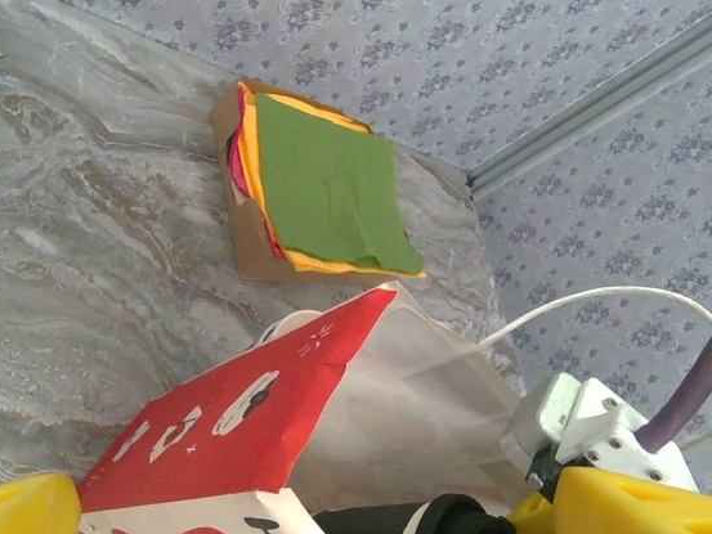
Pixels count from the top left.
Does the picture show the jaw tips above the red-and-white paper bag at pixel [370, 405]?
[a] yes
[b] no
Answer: [b] no
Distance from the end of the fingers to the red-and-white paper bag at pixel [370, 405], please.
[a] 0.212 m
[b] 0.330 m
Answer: [a] 0.212 m
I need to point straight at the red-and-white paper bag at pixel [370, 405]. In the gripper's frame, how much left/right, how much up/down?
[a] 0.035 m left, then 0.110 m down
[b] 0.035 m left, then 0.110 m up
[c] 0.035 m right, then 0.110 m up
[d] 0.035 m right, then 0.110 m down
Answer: [d] 0.035 m right, then 0.110 m down
